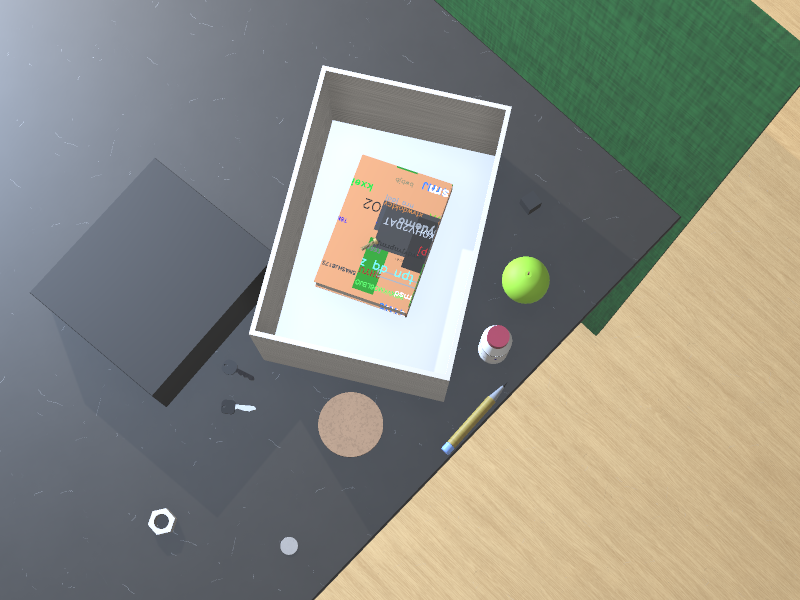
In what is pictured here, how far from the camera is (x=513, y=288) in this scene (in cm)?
156.3

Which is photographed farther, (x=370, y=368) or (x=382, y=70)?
(x=382, y=70)

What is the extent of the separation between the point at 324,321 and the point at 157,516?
0.351 meters

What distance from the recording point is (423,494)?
7.929 feet

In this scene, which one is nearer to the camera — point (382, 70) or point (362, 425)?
point (362, 425)

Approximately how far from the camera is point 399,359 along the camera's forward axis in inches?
62.46

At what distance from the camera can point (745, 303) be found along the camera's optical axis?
8.275 feet

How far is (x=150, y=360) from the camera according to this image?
1.490 m

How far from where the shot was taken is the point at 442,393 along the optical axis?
151.1cm

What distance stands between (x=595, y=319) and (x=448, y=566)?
24.05 inches

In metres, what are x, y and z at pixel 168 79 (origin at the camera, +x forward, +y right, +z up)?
(1.693, -0.348, 0.331)

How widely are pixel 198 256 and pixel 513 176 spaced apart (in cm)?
47.5

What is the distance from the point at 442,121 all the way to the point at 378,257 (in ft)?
0.694

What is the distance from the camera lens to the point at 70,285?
151.4 centimetres

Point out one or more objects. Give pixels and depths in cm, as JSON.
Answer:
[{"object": "coin", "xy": [289, 546], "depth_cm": 152.4}, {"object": "marker", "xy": [472, 421], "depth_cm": 155.5}]

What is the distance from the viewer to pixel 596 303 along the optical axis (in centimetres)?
161.1

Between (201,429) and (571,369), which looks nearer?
(201,429)

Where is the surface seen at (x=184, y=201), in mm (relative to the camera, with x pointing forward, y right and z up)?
(1544, -295, 135)
